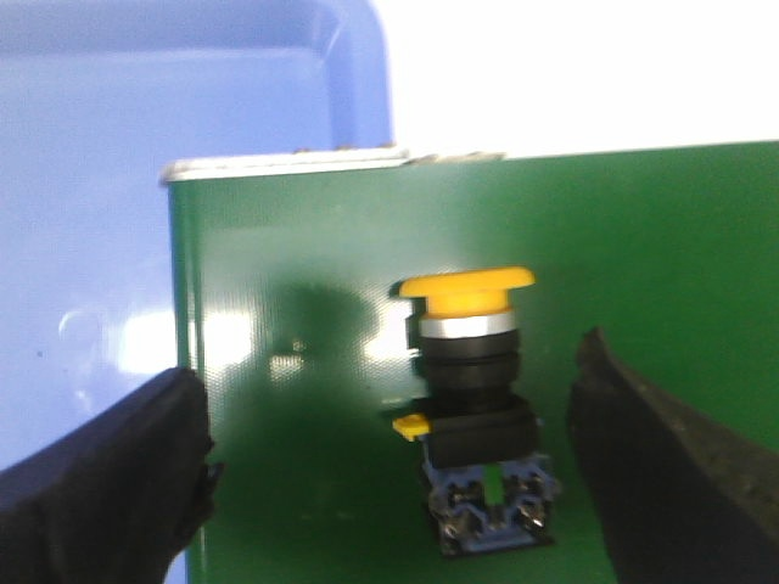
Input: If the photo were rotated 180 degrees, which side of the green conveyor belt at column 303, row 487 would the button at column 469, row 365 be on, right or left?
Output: left
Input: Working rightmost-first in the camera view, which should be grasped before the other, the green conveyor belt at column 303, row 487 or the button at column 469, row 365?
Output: the button
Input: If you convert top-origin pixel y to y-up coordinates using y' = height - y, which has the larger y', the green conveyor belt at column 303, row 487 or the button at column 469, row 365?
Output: the button
